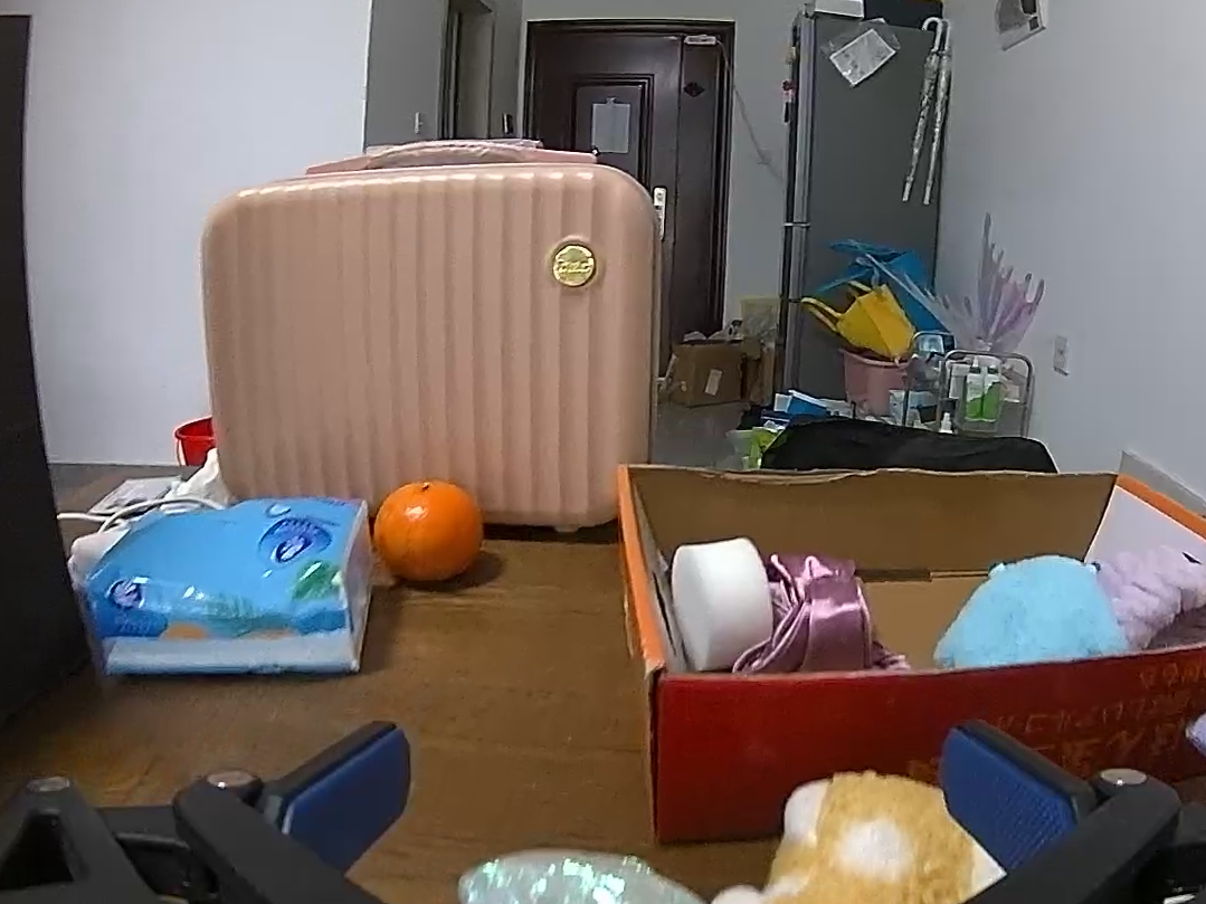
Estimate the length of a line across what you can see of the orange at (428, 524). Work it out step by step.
Actual size ≈ 5.9 cm
Opposite edges: (428, 481), (428, 582)
Size in pixels = 582 − 481 = 101 px
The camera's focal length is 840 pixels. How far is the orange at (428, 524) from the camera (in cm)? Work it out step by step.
Depth = focal length × actual size ÷ size in pixels = 840 × 5.9 ÷ 101 = 49.1 cm
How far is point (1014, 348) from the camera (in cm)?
212.5
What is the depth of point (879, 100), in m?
2.706
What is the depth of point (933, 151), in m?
2.762
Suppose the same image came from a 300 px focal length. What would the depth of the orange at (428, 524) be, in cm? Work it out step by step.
Depth = focal length × actual size ÷ size in pixels = 300 × 5.9 ÷ 101 = 17.5 cm
